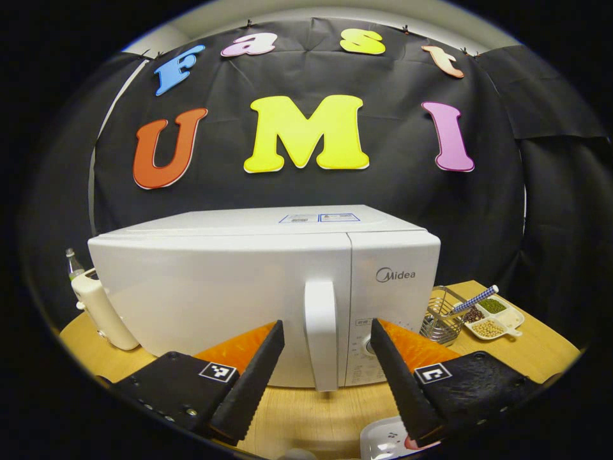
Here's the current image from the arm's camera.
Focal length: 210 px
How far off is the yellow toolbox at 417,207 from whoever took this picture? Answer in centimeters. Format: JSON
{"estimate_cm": null}
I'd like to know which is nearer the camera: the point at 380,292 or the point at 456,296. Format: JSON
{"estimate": "point at 380,292"}
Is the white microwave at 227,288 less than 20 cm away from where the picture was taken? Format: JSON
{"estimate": true}
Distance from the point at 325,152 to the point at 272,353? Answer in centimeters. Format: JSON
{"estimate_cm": 52.5}
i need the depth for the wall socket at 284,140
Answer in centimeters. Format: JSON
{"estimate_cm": null}
